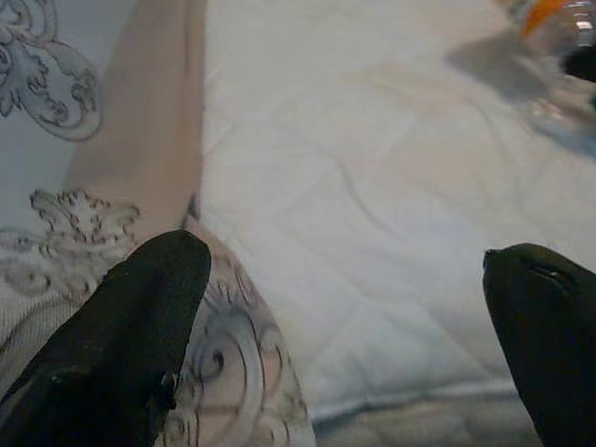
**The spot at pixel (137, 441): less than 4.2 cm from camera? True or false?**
False.

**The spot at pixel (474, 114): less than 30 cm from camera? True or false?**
False.

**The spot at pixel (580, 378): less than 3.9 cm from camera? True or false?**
False.

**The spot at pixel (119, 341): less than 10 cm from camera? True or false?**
True.

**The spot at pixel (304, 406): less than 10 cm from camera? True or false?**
False.

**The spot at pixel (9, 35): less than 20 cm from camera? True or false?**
False.

